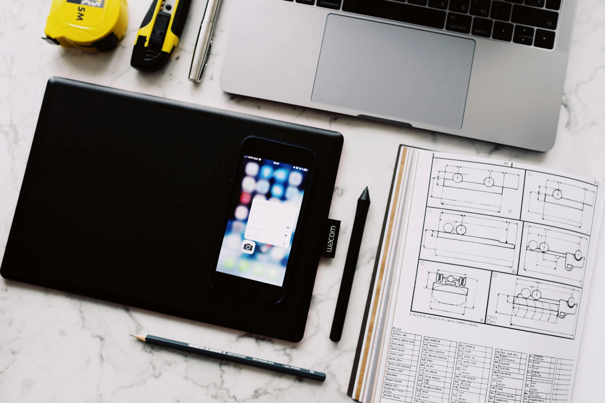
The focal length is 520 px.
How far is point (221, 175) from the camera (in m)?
0.474
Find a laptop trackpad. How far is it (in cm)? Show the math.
Location: (393, 71)
Edges: (319, 57), (467, 85)
Span in the image = sqrt((467 - 319)**2 + (85 - 57)**2) = 151 px
Actual span ~ 13.3 cm
Distance from the camera = focal length * actual span / span in the image = 520 * 13.3 / 151 = 45.8 cm
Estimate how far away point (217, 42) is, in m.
0.493
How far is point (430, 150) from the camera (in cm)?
47.8
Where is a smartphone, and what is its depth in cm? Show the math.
Location: (263, 220)
Edges: (245, 295), (281, 142)
Span in the image = sqrt((281 - 245)**2 + (295 - 142)**2) = 157 px
Actual span ~ 13.9 cm
Distance from the camera = focal length * actual span / span in the image = 520 * 13.9 / 157 = 46.0 cm
